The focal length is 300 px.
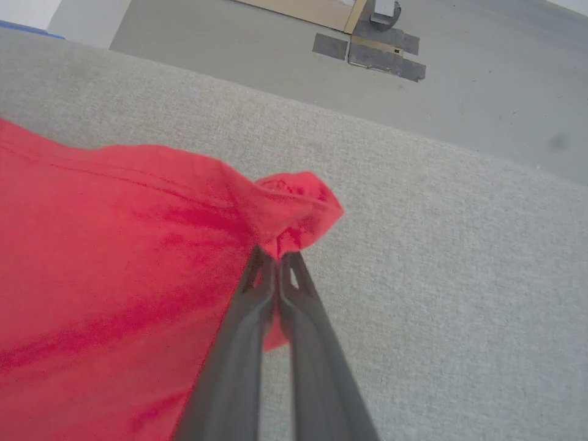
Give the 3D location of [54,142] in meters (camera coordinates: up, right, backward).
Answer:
(0.052, -0.158, -0.182)

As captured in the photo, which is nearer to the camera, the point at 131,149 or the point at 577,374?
the point at 131,149

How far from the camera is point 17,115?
0.182 metres

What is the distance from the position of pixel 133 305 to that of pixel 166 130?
117 millimetres

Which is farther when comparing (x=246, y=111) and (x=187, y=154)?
(x=246, y=111)

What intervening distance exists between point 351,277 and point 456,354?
3.15 inches

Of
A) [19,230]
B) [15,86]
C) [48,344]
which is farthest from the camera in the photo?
[15,86]

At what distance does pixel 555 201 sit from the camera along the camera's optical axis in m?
0.248

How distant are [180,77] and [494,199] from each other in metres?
0.251

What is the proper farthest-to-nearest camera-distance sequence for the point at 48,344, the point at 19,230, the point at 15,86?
the point at 15,86 → the point at 19,230 → the point at 48,344

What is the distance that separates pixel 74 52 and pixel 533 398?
0.398m

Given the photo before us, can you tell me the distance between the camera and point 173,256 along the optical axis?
0.579 feet

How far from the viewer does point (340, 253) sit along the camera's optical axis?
197mm

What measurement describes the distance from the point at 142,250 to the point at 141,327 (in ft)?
0.147

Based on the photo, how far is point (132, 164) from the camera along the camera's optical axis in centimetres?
18.0

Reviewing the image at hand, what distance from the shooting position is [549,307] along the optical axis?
8.59 inches

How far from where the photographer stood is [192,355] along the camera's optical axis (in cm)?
15.9

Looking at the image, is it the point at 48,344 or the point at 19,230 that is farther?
the point at 19,230

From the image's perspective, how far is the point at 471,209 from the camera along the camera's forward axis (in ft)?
0.749

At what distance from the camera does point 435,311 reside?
199 mm

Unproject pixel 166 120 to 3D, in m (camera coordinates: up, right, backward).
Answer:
(0.070, -0.089, -0.202)

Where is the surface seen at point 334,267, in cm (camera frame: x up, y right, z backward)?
(-3.0, 2.5, -19.4)

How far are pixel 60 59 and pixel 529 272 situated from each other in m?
0.373
